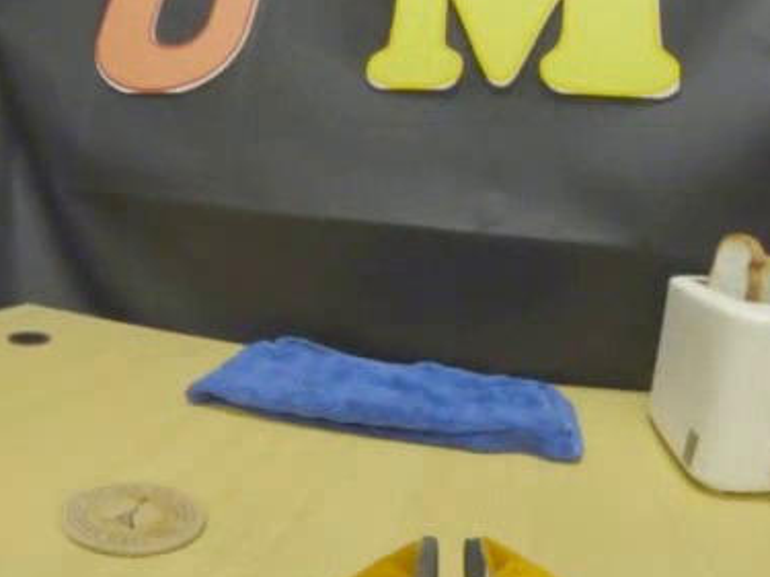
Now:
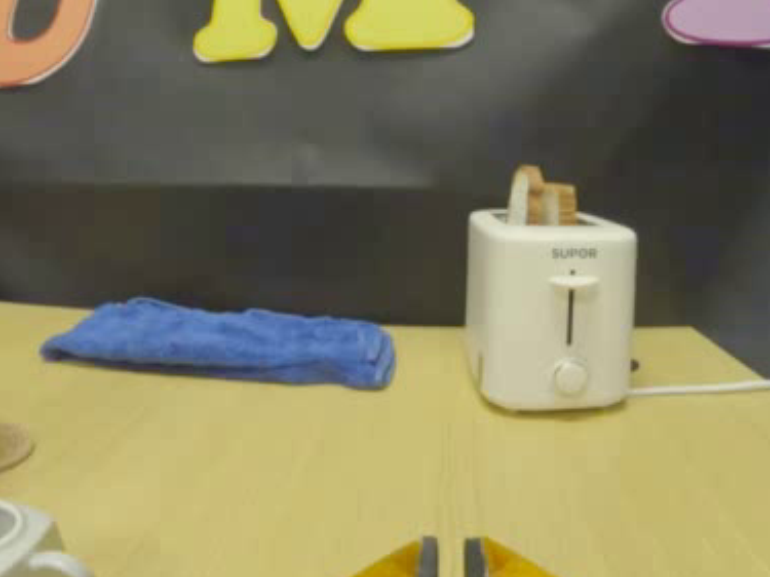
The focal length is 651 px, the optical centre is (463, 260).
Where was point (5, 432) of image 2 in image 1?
[166, 499]
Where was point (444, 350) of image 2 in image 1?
[628, 417]
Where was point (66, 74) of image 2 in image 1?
[217, 87]
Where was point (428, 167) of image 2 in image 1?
[624, 224]
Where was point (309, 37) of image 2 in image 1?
[499, 73]
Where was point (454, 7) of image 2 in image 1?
[661, 55]
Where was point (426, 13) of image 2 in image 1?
[630, 59]
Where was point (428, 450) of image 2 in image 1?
[634, 529]
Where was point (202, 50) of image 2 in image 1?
[376, 75]
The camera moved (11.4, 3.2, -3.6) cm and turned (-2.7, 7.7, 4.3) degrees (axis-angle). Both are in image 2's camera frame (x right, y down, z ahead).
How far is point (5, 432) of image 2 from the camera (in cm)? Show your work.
Match in image 1: (166, 499)
Lens distortion: too large to triangulate
Depth by eye ≈ 39.7 cm
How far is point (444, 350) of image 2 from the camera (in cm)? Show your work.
Match in image 1: (628, 417)
Lens distortion: too large to triangulate
Depth by eye ≈ 71.0 cm
